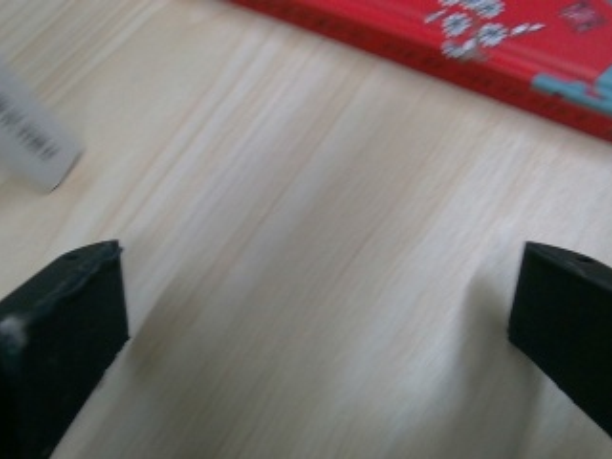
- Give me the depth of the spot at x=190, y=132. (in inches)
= 4.7
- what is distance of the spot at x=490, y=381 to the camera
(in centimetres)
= 9.5
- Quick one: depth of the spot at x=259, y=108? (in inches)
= 4.8
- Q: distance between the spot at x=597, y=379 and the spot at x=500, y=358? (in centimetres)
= 2.9
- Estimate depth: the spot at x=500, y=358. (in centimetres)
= 9.7
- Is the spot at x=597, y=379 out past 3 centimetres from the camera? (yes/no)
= yes
